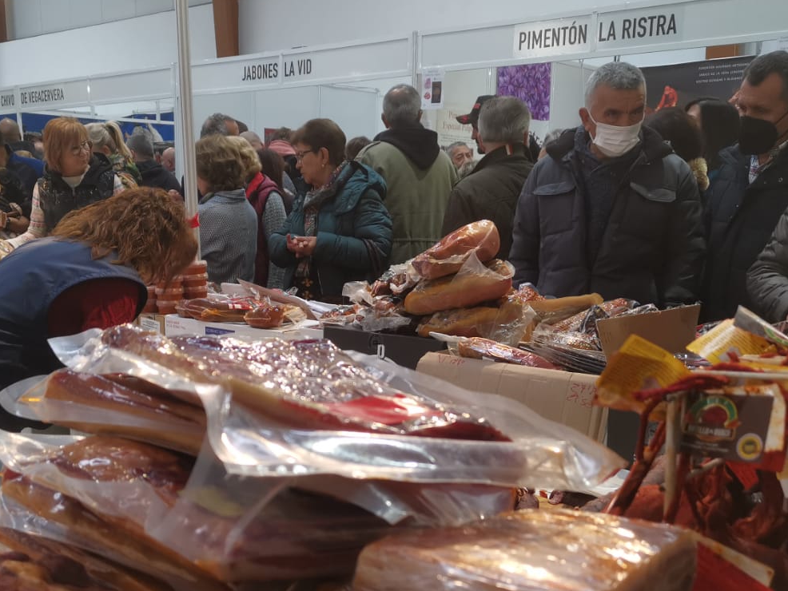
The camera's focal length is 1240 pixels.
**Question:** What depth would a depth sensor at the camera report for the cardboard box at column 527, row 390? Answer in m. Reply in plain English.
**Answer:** Around 1.81 meters.

